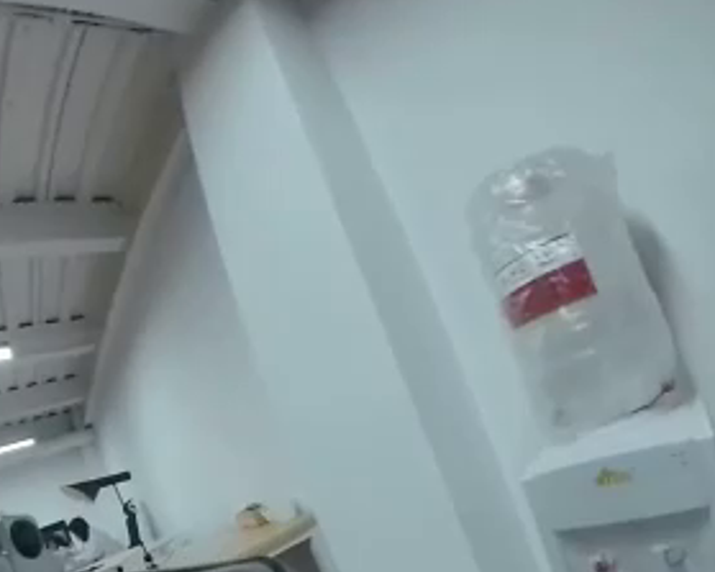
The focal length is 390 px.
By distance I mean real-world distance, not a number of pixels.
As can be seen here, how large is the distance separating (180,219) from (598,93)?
6.914 ft

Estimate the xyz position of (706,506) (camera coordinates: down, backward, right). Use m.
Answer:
(0.257, -0.325, 0.458)

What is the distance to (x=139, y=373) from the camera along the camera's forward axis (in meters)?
3.004

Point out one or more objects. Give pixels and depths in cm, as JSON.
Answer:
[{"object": "dispenser", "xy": [639, 511], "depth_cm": 38.2}]

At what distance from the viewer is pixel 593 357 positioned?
506 mm

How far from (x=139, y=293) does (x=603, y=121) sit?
9.881 ft

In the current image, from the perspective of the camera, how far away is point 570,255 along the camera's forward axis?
52.5cm

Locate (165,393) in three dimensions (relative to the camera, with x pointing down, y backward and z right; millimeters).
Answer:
(694, -2604, -1390)

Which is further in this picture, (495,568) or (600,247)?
(495,568)

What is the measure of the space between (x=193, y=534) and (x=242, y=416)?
165.2 centimetres

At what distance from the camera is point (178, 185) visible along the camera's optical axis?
7.433 feet

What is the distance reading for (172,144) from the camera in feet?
7.613

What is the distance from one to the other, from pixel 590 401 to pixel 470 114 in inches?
29.57

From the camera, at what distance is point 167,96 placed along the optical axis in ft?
6.789

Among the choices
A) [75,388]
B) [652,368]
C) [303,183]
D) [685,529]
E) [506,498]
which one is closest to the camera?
[685,529]

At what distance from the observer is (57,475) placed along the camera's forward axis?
189.42 inches

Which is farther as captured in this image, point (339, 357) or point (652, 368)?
point (339, 357)

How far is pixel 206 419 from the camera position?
6.969 ft
